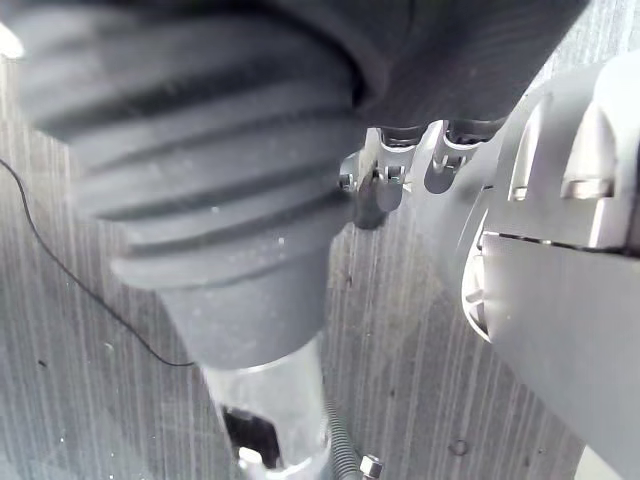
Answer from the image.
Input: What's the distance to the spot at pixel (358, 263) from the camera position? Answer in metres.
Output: approximately 0.633 metres
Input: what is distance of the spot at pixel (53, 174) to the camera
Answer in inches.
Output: approximately 25.8 inches
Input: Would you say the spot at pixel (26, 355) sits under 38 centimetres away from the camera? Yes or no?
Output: no
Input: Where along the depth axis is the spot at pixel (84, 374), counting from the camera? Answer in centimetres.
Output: approximately 79.4 centimetres
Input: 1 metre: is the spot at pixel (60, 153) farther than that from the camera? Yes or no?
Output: no
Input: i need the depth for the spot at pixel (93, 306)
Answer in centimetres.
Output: approximately 73.2 centimetres
